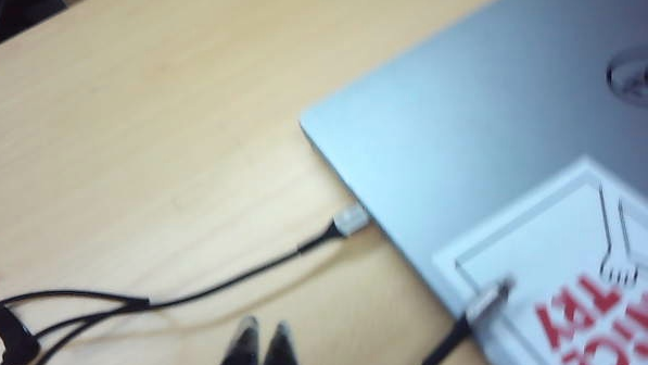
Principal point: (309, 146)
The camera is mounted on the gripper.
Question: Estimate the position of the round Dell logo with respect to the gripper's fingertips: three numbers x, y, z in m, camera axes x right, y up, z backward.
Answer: 0.180, 0.079, -0.171

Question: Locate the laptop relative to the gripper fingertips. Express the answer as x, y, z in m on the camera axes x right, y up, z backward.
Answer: 0.124, 0.060, -0.175

